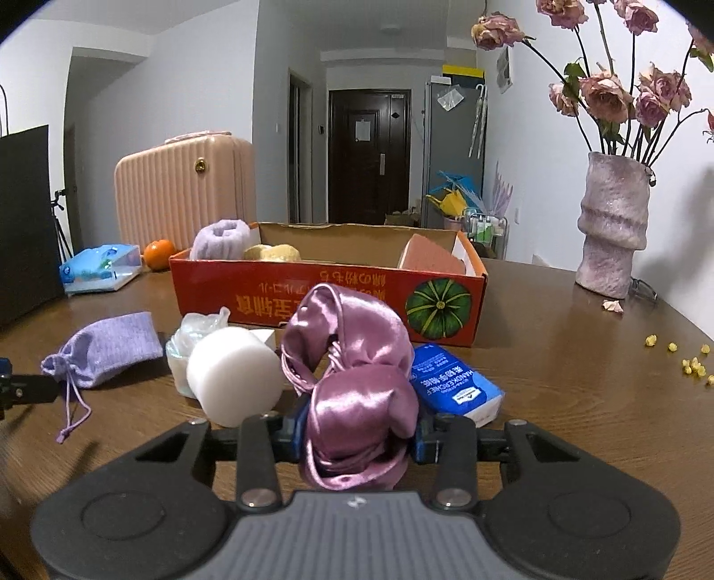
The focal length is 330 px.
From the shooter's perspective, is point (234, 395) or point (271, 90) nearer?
point (234, 395)

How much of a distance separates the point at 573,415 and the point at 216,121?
3.187 m

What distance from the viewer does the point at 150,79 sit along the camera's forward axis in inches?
86.03

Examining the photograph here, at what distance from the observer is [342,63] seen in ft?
12.108

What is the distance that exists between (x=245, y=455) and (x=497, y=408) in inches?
7.09

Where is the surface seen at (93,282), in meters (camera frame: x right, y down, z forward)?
(-0.438, -0.066, 0.418)

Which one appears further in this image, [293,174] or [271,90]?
[293,174]

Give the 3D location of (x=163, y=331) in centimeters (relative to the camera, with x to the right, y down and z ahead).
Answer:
(-21.4, 1.0, 32.1)

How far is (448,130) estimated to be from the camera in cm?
254.1

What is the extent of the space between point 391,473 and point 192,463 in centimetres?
6.3

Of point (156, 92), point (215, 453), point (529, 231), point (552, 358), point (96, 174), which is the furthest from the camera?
point (96, 174)

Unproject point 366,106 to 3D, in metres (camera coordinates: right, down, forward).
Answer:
(0.114, -3.077, 4.030)

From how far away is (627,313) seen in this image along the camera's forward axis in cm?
38.8

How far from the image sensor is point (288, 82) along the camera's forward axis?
2845 millimetres

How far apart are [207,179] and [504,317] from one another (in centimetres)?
52.6

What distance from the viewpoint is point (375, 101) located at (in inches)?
156.44

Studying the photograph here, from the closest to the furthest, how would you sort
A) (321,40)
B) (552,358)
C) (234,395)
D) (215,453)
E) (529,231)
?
(215,453) → (234,395) → (552,358) → (529,231) → (321,40)

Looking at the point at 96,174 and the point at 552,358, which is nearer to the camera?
the point at 552,358

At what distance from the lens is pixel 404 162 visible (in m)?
4.345

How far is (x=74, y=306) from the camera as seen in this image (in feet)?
1.263

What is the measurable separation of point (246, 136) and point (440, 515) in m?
3.039

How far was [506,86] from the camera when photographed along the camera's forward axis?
165.0cm

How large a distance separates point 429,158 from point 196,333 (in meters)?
2.981
